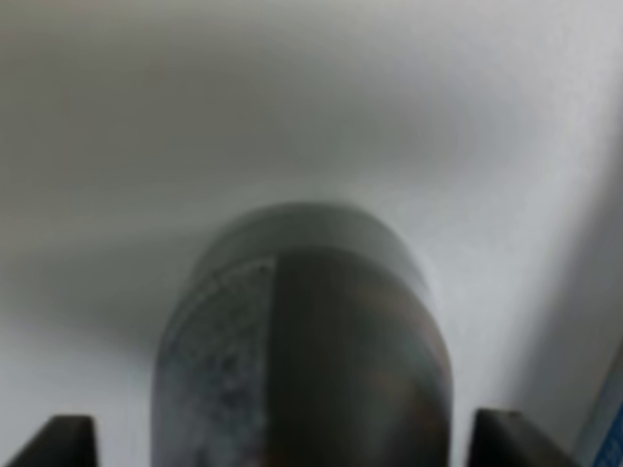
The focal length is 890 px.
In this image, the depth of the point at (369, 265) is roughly 15.7 cm.
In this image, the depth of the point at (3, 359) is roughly 16.8 cm.
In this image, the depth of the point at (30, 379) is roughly 16.9 cm.
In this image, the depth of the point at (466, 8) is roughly 14.6 cm.
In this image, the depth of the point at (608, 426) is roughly 16.3 cm.
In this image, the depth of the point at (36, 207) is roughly 15.8 cm.
